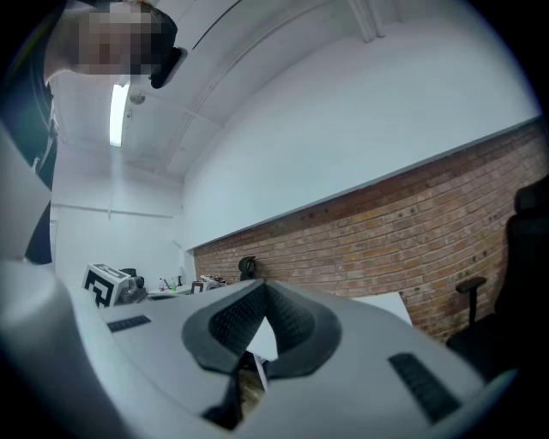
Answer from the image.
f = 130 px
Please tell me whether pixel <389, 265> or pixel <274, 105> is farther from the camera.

pixel <274, 105>

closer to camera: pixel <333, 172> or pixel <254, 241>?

pixel <333, 172>

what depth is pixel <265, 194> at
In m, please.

around 1.020 m

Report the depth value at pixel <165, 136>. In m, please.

around 1.475 m

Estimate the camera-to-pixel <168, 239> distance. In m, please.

around 1.887 m

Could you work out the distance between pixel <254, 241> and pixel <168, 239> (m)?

around 1.748 m

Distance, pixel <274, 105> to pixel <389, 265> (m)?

around 1.622 m

